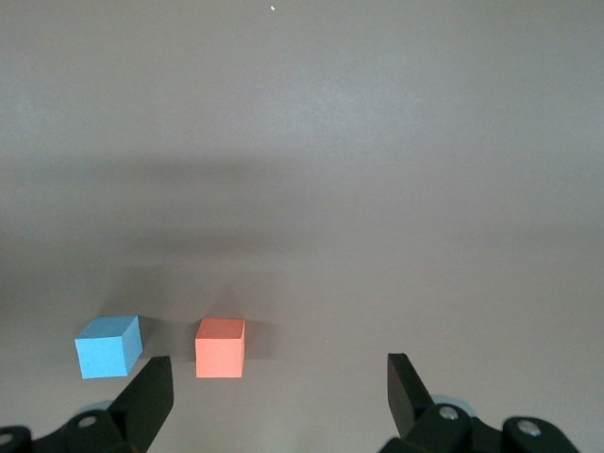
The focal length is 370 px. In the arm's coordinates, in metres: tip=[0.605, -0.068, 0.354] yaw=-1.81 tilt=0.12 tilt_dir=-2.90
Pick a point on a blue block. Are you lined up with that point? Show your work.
Blue block: pixel (109, 344)
Spot straight below the gripper: (278, 213)
Offset right in the image ~ -0.225 m
Offset up in the image ~ -0.157 m
Image right, in the arm's axes = (cos(yaw), sin(yaw)) = (cos(-1.81), sin(-1.81)) = (-0.237, -0.972)
Image up, in the arm's axes = (-sin(yaw), cos(yaw)) = (0.972, -0.237)
Move = offset right * image right + offset up * image up = -0.225 * (-0.237, -0.972) + (-0.157) * (0.972, -0.237) = (-0.099, 0.256) m
Goal = tip + move = (0.605, -0.068) + (-0.099, 0.256) = (0.506, 0.188) m
Distance to move = sqrt((-0.099)**2 + 0.256**2) = 0.274 m
Lined up (within 0.02 m)? 0.274 >= 0.02, so no
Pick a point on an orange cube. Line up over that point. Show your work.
Orange cube: pixel (221, 337)
Spot straight below the gripper: (278, 213)
Offset right in the image ~ -0.083 m
Offset up in the image ~ -0.159 m
Image right, in the arm's axes = (cos(yaw), sin(yaw)) = (cos(-1.81), sin(-1.81)) = (-0.237, -0.972)
Image up, in the arm's axes = (-sin(yaw), cos(yaw)) = (0.972, -0.237)
Move = offset right * image right + offset up * image up = -0.083 * (-0.237, -0.972) + (-0.159) * (0.972, -0.237) = (-0.135, 0.118) m
Goal = tip + move = (0.605, -0.068) + (-0.135, 0.118) = (0.470, 0.050) m
Distance to move = sqrt((-0.135)**2 + 0.118**2) = 0.179 m
Lined up before moving (within 0.02 m)? 0.179 >= 0.02, so no
